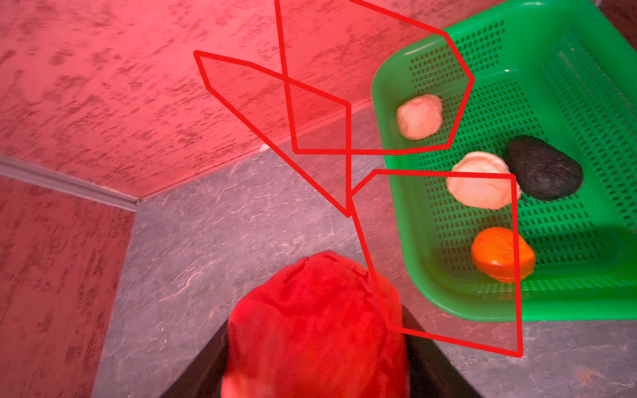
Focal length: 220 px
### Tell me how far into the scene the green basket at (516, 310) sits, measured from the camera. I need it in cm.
The depth of the green basket at (516, 310) is 21.2 cm.

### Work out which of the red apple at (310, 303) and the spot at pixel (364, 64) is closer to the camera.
Comparing the red apple at (310, 303) with the spot at pixel (364, 64), the nearer to the camera is the red apple at (310, 303).

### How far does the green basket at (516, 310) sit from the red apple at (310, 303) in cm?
From the red apple at (310, 303) to the green basket at (516, 310) it is 24.5 cm.

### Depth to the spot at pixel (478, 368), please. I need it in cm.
The spot at pixel (478, 368) has a depth from the camera of 27.9 cm.

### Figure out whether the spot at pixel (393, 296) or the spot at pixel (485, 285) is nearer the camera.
Checking the spot at pixel (485, 285) against the spot at pixel (393, 296), the one with less depth is the spot at pixel (393, 296).

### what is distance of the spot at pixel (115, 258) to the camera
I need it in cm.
Looking through the camera, the spot at pixel (115, 258) is about 72.6 cm away.

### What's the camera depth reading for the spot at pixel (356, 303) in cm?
The distance between the lens and the spot at pixel (356, 303) is 7.8 cm.

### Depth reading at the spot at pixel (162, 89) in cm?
The estimated depth of the spot at pixel (162, 89) from the camera is 42.7 cm.

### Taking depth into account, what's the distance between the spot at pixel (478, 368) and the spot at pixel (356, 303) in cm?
Measured point to point, the spot at pixel (478, 368) and the spot at pixel (356, 303) are 32.5 cm apart.

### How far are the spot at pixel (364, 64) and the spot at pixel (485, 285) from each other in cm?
From the spot at pixel (364, 64) to the spot at pixel (485, 285) it is 38.6 cm.

